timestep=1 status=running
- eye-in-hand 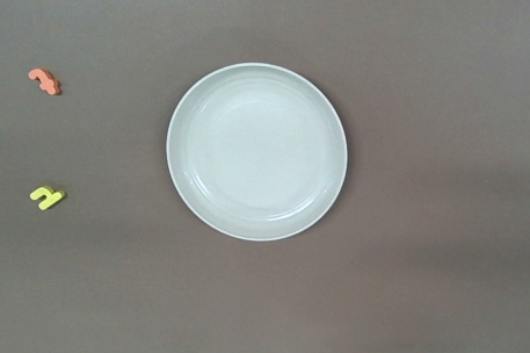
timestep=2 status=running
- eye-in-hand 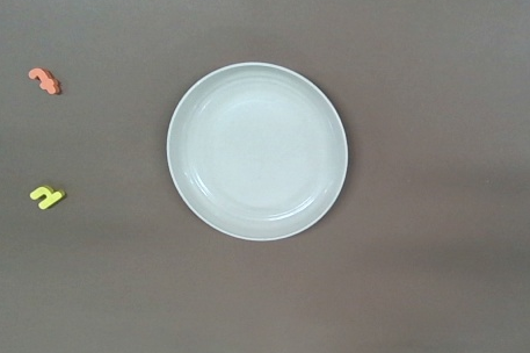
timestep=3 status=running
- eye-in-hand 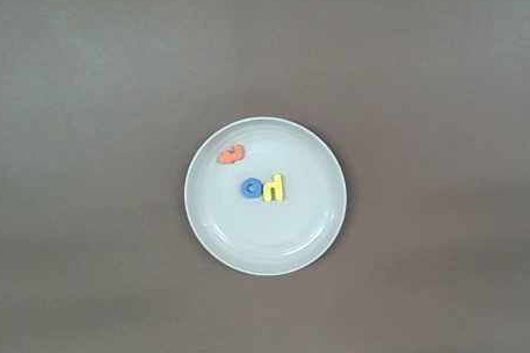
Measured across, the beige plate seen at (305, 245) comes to 200 mm.
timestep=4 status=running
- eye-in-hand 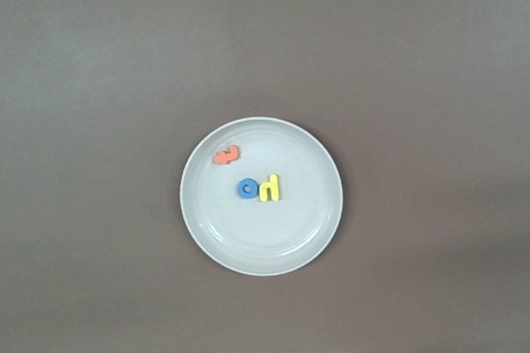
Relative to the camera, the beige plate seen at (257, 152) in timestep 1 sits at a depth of 512 mm.
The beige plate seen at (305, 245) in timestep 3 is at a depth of 585 mm.
